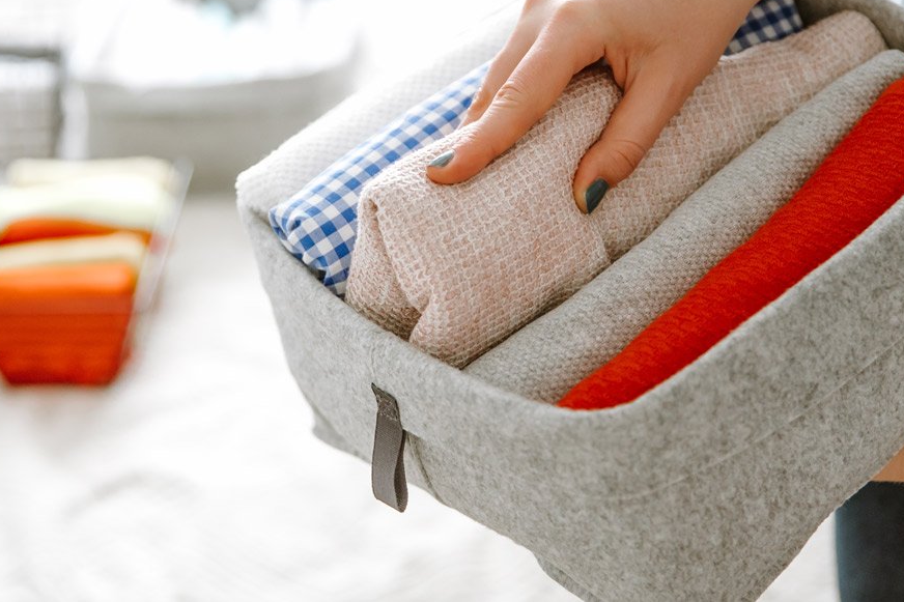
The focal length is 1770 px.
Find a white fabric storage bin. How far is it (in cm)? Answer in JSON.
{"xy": [213, 72], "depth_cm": 155.8}
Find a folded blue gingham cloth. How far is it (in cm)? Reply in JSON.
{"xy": [415, 129], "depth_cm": 99.8}
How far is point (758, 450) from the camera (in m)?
0.868
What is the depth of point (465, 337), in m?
0.920
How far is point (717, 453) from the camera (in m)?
0.858
